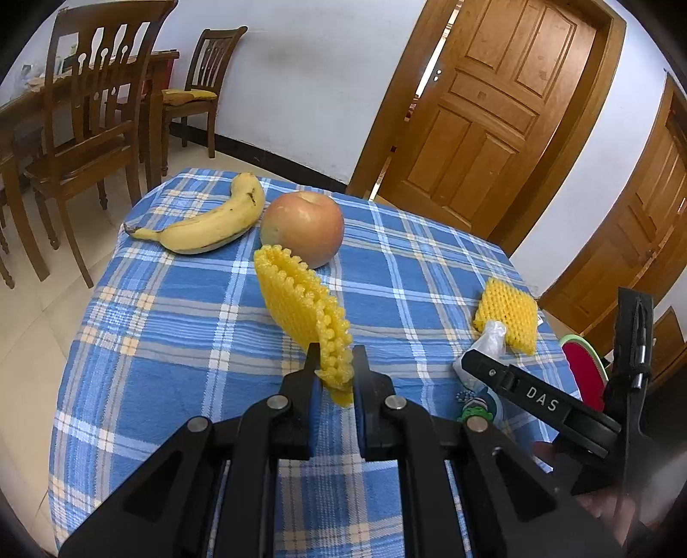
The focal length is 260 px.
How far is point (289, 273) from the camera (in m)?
0.13
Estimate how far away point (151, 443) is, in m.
0.10
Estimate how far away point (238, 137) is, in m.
1.43
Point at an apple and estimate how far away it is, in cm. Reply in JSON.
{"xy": [301, 221], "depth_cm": 18.9}
